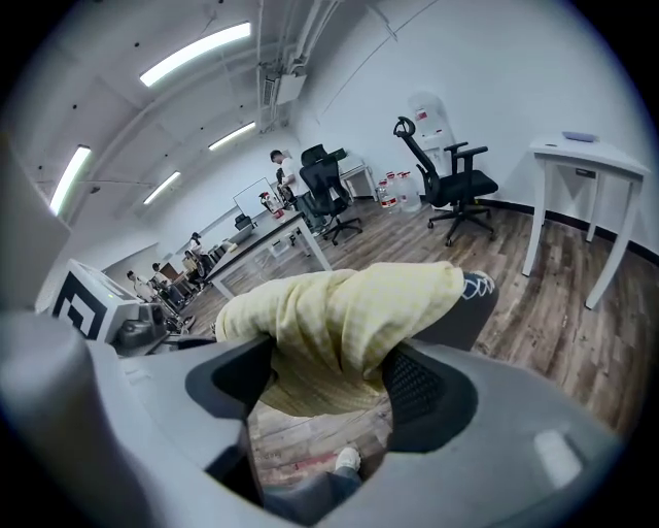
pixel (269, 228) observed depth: 1.11 m.
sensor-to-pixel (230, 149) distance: 3.44 m.
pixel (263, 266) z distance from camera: 2.81 m.
